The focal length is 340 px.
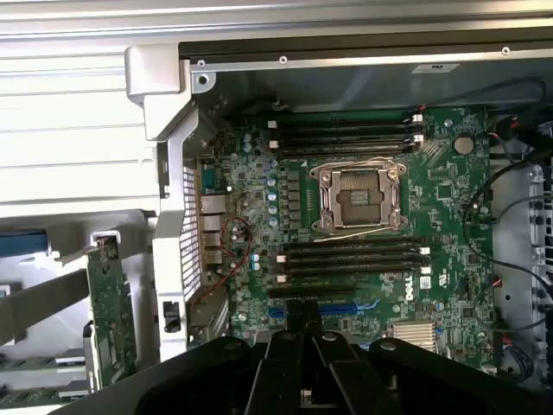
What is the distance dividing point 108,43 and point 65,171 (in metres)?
0.15

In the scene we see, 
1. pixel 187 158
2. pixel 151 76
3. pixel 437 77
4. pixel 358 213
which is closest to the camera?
pixel 151 76

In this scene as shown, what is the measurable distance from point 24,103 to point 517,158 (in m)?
0.53

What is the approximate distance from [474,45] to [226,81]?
15.9 centimetres

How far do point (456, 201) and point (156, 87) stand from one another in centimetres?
31.1

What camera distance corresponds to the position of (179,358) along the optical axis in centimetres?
9.4

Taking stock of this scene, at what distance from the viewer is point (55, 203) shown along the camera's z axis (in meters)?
0.38

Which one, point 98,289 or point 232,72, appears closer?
point 232,72

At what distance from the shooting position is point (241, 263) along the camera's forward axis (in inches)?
13.97

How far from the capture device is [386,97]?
31.4 cm

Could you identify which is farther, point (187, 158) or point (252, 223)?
point (252, 223)

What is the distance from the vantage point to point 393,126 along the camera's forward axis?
1.159 feet

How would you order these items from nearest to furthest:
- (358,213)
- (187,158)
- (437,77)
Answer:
(437,77) → (187,158) → (358,213)

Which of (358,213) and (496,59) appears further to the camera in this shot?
(358,213)

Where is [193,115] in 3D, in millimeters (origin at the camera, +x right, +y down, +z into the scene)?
(-54, -63, 222)

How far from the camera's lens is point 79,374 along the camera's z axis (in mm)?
371

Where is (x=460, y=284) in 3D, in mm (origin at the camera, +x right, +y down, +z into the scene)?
(198, 78, 360)

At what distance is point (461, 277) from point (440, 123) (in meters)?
0.17

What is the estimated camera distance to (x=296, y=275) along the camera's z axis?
0.36m

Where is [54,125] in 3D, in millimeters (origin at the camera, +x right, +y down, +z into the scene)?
(-247, -95, 374)

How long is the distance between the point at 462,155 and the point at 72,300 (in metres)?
0.43

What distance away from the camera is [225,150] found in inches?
14.04

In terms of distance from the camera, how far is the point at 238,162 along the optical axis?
0.36 meters
